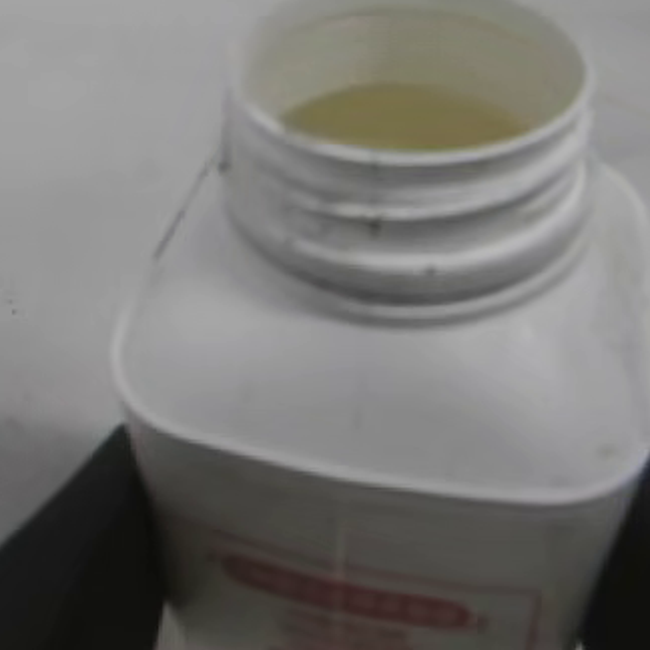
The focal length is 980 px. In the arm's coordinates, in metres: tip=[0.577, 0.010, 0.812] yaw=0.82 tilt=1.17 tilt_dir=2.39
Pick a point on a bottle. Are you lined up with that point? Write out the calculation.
Bottle: pixel (378, 350)
Where the gripper would land, going straight down: (371, 499)
Offset right in the picture: about -0.001 m
Offset up in the picture: about -0.002 m
Picture right, in the arm's axes = (cos(yaw), sin(yaw)) = (cos(0.82), sin(0.82)) = (0.682, 0.731)
Picture up, in the arm's axes = (-sin(yaw), cos(yaw)) = (-0.731, 0.682)
Move = offset right * picture right + offset up * picture up = -0.001 * (0.682, 0.731) + (-0.002) * (-0.731, 0.682) = (0.001, -0.002) m
Target = tip + move = (0.577, 0.010) + (0.001, -0.002) = (0.578, 0.008) m
Length of the move = sqrt(0.001^2 + (-0.002)^2) = 0.002 m
Lined up (within 0.02 m)? 0.002 < 0.02, so yes
